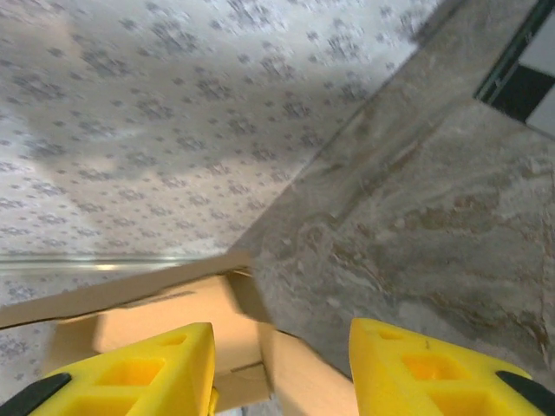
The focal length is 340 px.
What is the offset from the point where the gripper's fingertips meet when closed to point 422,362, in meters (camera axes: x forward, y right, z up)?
(-0.021, 0.030, 0.002)

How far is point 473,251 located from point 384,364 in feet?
1.15

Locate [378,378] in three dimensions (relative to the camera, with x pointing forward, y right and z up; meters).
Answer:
(0.069, 0.020, -0.035)

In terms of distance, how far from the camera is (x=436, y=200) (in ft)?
1.33

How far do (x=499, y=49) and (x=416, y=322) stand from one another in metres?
0.32

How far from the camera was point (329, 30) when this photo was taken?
39.6 cm

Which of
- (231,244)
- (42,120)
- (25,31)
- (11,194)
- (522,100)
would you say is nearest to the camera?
(522,100)

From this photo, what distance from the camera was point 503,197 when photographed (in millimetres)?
339

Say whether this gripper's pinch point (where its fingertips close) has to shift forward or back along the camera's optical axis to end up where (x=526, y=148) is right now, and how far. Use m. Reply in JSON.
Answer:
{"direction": "forward", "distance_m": 0.229}

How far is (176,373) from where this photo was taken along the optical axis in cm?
6.5

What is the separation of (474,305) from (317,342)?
11.75 inches

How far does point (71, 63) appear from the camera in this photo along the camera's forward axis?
0.38 meters

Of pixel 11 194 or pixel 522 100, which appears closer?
pixel 522 100

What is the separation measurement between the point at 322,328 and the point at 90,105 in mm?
486

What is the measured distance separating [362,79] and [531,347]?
14.59 inches

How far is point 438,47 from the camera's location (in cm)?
41.4

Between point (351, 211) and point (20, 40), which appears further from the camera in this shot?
point (351, 211)

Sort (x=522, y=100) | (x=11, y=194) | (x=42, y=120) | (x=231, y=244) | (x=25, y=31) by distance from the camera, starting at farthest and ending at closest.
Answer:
(x=231, y=244), (x=11, y=194), (x=42, y=120), (x=25, y=31), (x=522, y=100)

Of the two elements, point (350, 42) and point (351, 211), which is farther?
point (351, 211)

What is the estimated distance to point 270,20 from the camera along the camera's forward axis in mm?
372

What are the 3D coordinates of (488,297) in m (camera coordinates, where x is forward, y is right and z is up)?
(0.345, 0.216, -0.092)

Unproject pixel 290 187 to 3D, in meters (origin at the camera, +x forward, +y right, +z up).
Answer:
(0.695, 0.025, 0.043)

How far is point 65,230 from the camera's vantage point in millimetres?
704

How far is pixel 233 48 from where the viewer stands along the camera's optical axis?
39.5cm

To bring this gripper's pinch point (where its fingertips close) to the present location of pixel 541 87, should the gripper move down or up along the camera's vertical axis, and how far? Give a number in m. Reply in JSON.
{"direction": "up", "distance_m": 0.137}

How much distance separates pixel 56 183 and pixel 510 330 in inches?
25.88

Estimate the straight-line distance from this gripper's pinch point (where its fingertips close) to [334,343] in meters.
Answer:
0.50
